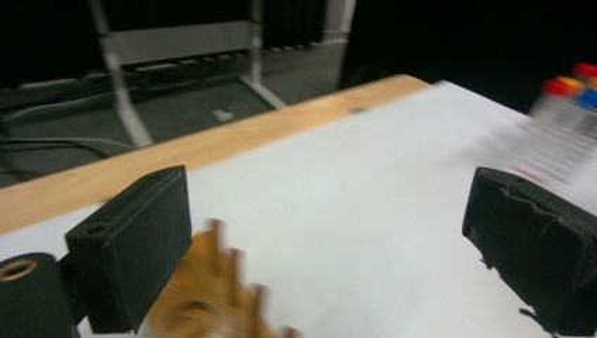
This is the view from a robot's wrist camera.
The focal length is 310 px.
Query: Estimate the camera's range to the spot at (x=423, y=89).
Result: 25.9 inches
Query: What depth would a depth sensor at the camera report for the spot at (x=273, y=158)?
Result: 15.2 inches
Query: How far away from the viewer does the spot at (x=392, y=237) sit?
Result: 12.1 inches
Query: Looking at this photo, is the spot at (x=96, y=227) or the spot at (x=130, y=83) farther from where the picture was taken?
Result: The spot at (x=130, y=83)
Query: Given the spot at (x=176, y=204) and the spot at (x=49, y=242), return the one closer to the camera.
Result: The spot at (x=176, y=204)
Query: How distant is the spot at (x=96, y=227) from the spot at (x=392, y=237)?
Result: 11.3 inches
